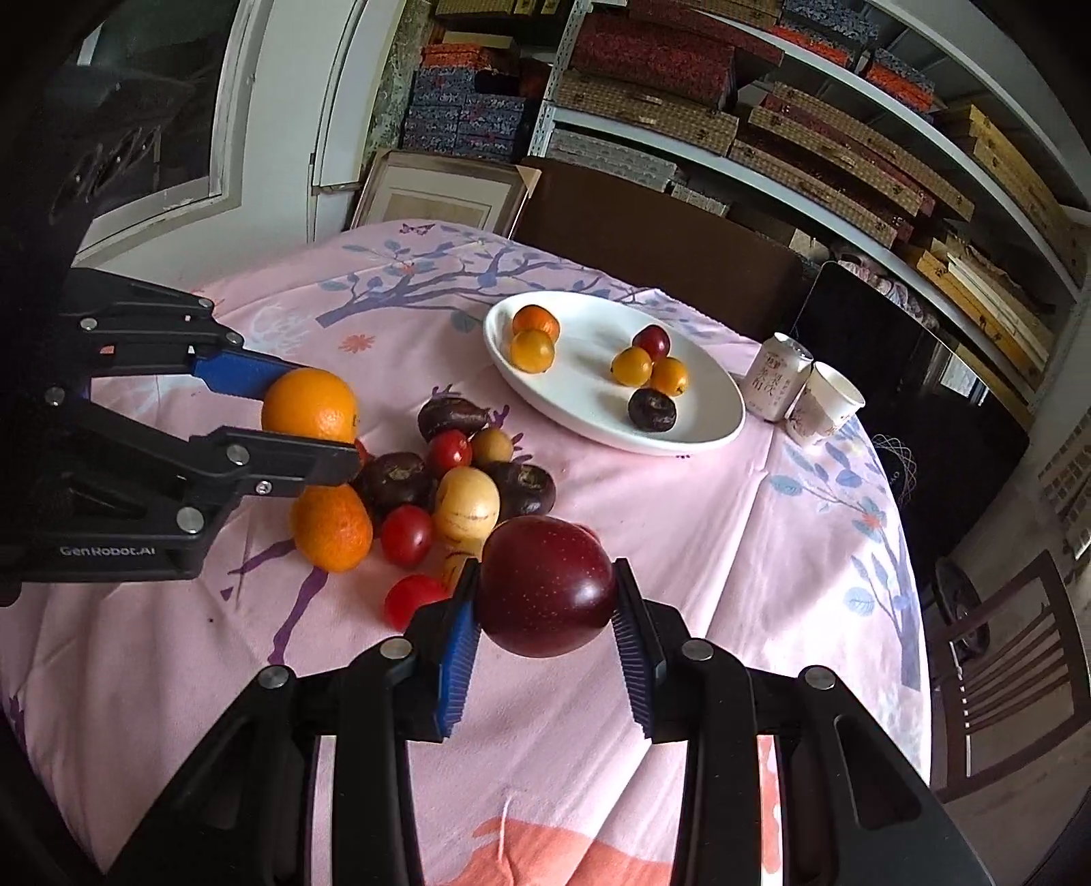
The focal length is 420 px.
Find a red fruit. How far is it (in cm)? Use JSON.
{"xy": [547, 595], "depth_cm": 9.7}
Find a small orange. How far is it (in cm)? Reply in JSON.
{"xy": [331, 524], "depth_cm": 17.6}
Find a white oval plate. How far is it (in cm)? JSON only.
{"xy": [577, 392], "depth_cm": 35.7}
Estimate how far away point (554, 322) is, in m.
0.36
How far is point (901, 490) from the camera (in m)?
0.95
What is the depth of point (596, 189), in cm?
103.1
